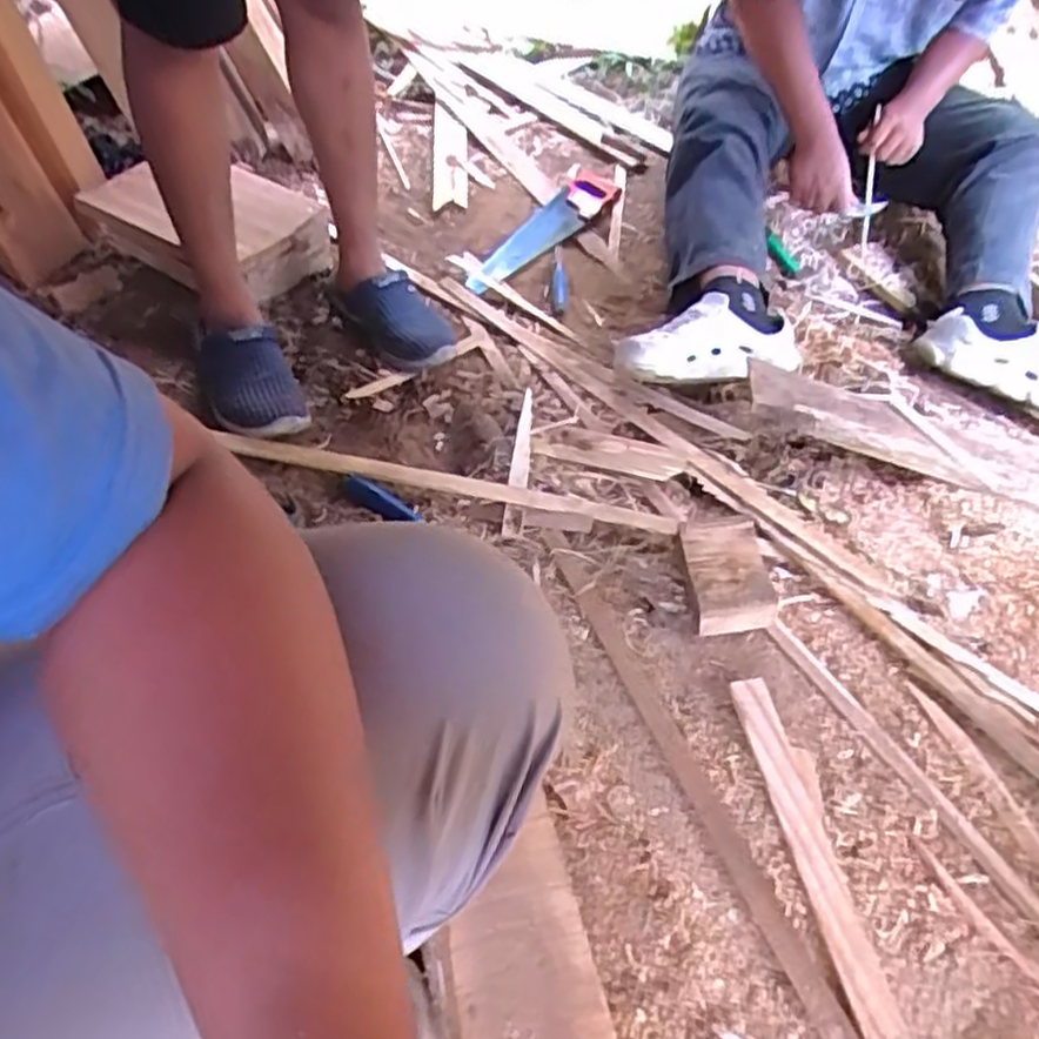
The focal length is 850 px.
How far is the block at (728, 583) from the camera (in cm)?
93.4
